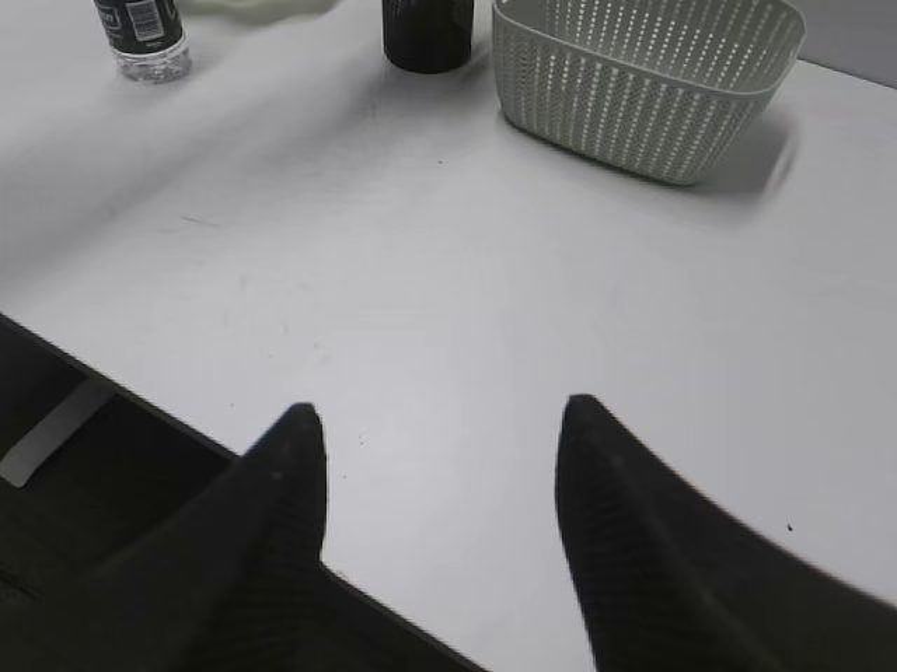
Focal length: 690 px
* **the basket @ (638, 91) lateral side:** right
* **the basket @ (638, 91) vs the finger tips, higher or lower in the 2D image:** higher
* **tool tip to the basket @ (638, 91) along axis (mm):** 360
